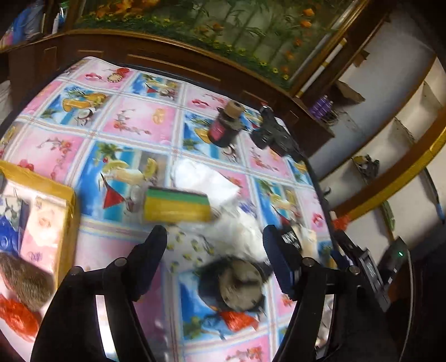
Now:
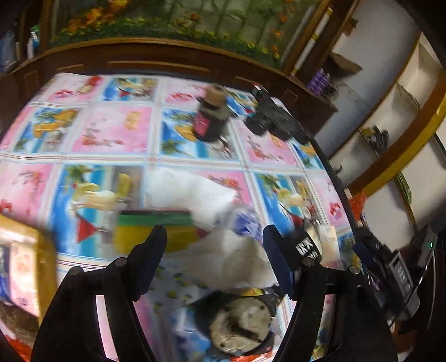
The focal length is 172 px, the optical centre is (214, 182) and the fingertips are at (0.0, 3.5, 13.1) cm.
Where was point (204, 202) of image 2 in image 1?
[215, 191]
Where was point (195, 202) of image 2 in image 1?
[209, 190]
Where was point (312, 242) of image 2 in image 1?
[296, 236]
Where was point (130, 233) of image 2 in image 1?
[158, 205]
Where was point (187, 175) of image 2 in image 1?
[204, 168]
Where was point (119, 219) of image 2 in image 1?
[147, 192]
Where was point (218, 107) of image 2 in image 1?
[234, 119]
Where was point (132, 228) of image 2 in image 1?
[161, 201]
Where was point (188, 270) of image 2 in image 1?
[201, 239]
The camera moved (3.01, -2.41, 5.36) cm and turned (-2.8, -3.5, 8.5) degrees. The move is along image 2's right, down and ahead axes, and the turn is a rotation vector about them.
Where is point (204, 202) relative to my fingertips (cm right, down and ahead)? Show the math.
Match in image 1: (215, 191)
Lens distortion: small
Without the rotation = (215, 191) rotated by (2.8, 3.5, -8.5) degrees = (226, 182)
Shift in x = 226 - 204 = 22 px
Pixels from centre = 226 - 214 = 12 px
Depth = (focal length * move right - pixels from centre * move ahead) / shift = (172 * 3.01 - 12 * 5.36) / 22 = (517.72 - 64.32) / 22 = 453.4 / 22 = 20.6 cm
Right of the camera = (x - centre x) * depth / focal length = (204 - 214) * 20.6 / 172 = -1.2 cm
Down from the camera = (y - centre y) * depth / focal length = (202 - 182) * 20.6 / 172 = 2.4 cm
Offset = (right, down, depth) - fingertips = (-1.2, 2.4, 20.6) - (0.0, 3.5, 13.1) = (-1.2, -1.1, 7.5) cm
Would closing now pinch that exact spot? no
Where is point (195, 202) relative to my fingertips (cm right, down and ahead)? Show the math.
Match in image 1: (209, 190)
Lens distortion: small
Without the rotation = (209, 190) rotated by (2.8, 3.5, -8.5) degrees = (220, 181)
Shift in x = 220 - 195 = 25 px
Pixels from centre = 220 - 214 = 6 px
Depth = (focal length * move right - pixels from centre * move ahead) / shift = (172 * 3.01 - 6 * 5.36) / 25 = (517.72 - 32.16) / 25 = 485.56 / 25 = 19.4 cm
Right of the camera = (x - centre x) * depth / focal length = (195 - 214) * 19.4 / 172 = -2.1 cm
Down from the camera = (y - centre y) * depth / focal length = (202 - 182) * 19.4 / 172 = 2.3 cm
Offset = (right, down, depth) - fingertips = (-2.1, 2.3, 19.4) - (0.0, 3.5, 13.1) = (-2.1, -1.2, 6.3) cm
Would closing now pinch that exact spot? no
